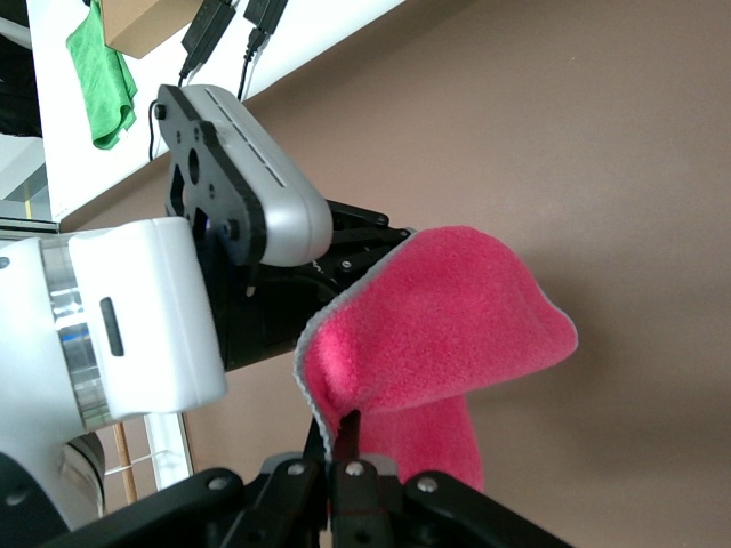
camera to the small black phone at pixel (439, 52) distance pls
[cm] This image doesn't seem to have a small black phone in it.
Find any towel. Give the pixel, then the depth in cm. (448, 332), 18.8 cm
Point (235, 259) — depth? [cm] Point (235, 259) lies at roughly 15.6 cm from the camera.
